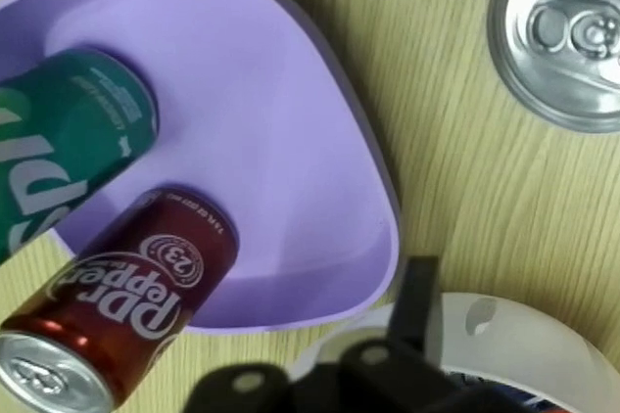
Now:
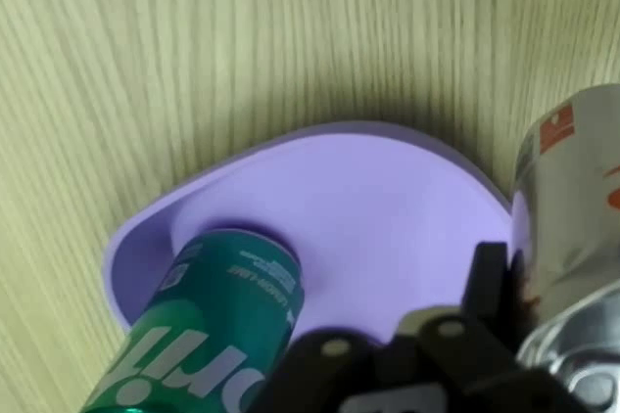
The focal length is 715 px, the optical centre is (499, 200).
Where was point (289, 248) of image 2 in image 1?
[147, 83]
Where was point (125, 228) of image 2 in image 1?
out of view
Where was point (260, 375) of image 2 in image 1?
[64, 177]
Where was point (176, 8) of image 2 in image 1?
out of view
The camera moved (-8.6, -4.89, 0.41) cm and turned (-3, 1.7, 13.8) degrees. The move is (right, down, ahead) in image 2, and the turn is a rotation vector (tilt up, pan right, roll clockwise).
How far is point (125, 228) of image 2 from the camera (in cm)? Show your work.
Same point in image 1: out of view, so can't triangulate
Depth ~ 27.8 cm
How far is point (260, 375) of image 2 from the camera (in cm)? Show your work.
Same point in image 1: (64, 177)
Lens distortion: small
Without the rotation = (64, 177) rotated by (3, -1.7, -13.8) degrees = (38, 248)
Disparity in x = 38 - 260 = -222 px
Pixels from centre = 38 - 499 = -461 px
Depth = (focal length * move right - pixels from centre * move ahead) / disparity = (715 * (-8.6) - (-461) * 0.41) / (-222) = (-6149 - (-189.01)) / (-222) = -5959.99 / (-222) = 26.8 cm
